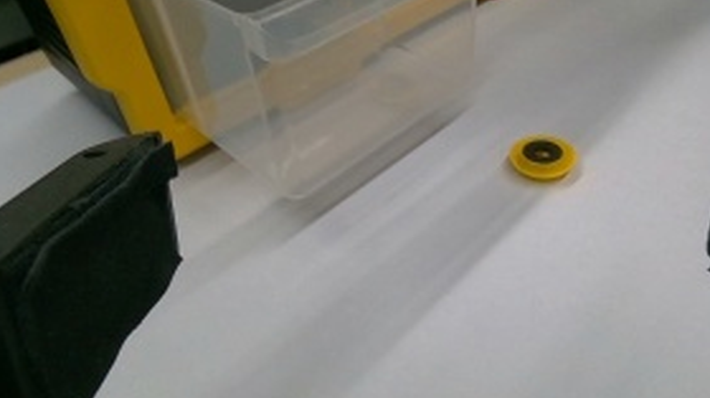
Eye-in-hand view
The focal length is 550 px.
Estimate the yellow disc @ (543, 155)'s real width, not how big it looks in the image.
2.9 cm wide.
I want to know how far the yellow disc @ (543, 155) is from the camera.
Approximately 25.1 cm.
